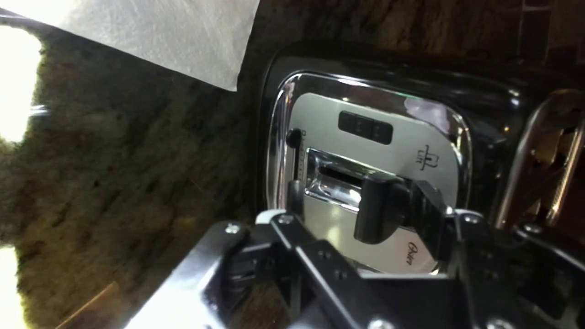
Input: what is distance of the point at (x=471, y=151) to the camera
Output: About 15.9 cm from the camera.
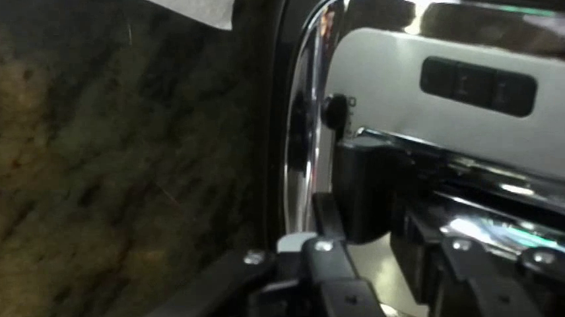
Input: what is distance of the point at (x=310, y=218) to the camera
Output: About 20.6 cm from the camera.
